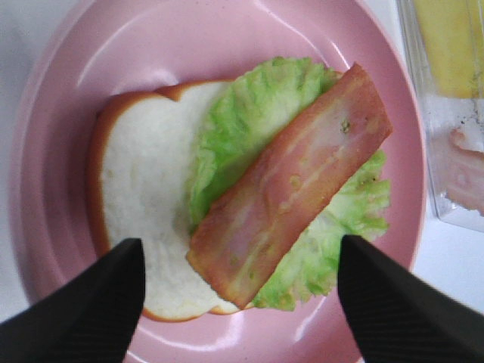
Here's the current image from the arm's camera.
How deep is the bacon strip at <291, 192> relative to the fingertips, in the gripper's pointing direction? A rough figure will do. Write numbers in words.
Forty-nine millimetres
Find the gripper displacement, left-right and up-down in the camera view, that aligns it with the bacon strip at <291, 192>. A rough figure will do. Write numbers in words.
Twenty-three millimetres right and two millimetres up
